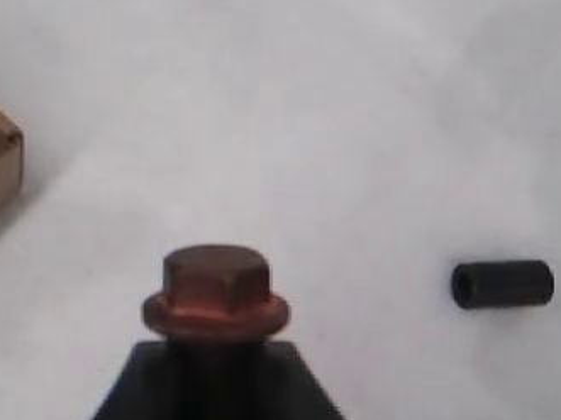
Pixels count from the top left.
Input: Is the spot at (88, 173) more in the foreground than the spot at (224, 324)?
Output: Nope.
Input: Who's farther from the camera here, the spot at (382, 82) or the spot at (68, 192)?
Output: The spot at (382, 82).
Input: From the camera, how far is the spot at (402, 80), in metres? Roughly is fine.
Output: 0.36 metres.
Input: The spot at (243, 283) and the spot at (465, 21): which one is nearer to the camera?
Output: The spot at (243, 283).
